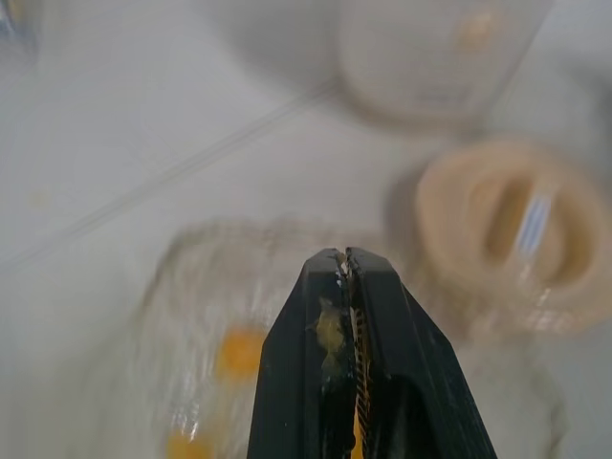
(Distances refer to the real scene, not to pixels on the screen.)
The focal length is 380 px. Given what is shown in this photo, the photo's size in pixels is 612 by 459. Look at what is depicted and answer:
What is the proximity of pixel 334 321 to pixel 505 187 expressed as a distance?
219mm

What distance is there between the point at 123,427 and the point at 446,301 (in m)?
0.191

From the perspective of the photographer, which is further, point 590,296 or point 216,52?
point 216,52

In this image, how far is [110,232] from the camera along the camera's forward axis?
23.6cm

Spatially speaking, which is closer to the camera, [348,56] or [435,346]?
[435,346]

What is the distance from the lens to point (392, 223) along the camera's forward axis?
0.249 meters

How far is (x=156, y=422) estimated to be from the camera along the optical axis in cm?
18.9

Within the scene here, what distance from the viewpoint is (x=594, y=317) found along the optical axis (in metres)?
0.213

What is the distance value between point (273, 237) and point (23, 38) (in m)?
0.257

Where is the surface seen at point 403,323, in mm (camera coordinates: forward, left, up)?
(68, -17, -17)

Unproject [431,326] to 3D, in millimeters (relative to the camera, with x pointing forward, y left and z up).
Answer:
(69, -23, -18)

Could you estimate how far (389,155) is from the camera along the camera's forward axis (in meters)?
0.276

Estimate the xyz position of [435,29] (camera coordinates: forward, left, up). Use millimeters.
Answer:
(215, -74, 115)

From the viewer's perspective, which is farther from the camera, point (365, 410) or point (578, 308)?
point (578, 308)

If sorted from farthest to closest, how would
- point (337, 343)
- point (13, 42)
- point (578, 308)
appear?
point (13, 42) → point (578, 308) → point (337, 343)

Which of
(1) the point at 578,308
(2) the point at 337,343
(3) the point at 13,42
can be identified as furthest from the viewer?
(3) the point at 13,42

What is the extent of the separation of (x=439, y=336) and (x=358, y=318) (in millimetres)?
15

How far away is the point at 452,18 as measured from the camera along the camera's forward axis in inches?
8.14

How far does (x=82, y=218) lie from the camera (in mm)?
242

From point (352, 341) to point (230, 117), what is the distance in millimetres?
251

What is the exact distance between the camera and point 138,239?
0.233 metres

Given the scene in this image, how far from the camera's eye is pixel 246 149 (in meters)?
0.272

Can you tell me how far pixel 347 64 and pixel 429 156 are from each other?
0.091 metres
